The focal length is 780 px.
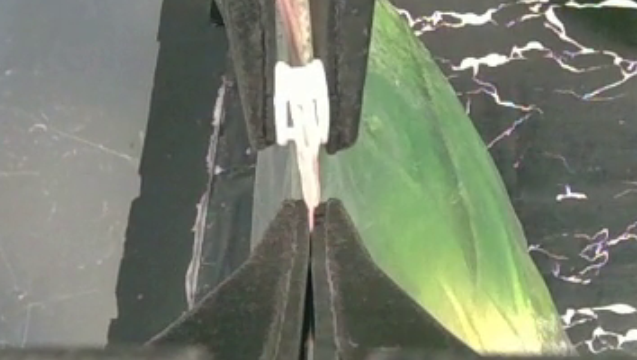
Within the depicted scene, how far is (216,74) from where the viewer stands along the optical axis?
0.55m

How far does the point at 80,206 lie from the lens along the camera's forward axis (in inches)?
21.58

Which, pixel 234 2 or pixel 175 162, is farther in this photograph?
pixel 175 162

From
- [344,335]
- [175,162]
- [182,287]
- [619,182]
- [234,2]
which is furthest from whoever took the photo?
[175,162]

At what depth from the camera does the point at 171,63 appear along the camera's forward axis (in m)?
0.57

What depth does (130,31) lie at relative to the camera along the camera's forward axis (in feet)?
1.94

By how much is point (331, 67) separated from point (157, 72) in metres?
0.45

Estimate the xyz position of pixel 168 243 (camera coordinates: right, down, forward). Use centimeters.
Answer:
(-9.9, 4.1, 51.7)

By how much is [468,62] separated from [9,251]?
341 mm

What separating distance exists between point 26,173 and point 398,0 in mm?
297

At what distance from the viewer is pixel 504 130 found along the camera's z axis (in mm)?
478

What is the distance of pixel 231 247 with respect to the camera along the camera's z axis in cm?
50.4

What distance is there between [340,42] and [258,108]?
21 millimetres

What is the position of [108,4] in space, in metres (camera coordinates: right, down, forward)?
(-0.166, -0.139, 0.609)

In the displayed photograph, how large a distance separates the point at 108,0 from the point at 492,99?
0.32m

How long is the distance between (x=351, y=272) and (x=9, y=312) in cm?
48.5

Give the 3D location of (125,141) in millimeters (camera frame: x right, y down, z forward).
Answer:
(-138, -28, 557)

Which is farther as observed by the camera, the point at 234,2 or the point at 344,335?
the point at 234,2

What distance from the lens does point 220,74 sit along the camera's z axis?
553mm

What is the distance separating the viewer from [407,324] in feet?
0.29

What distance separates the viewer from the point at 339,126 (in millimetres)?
152

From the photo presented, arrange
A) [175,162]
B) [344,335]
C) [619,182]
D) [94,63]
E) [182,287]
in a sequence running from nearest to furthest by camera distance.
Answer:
[344,335], [619,182], [182,287], [175,162], [94,63]

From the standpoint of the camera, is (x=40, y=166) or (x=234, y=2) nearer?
(x=234, y=2)
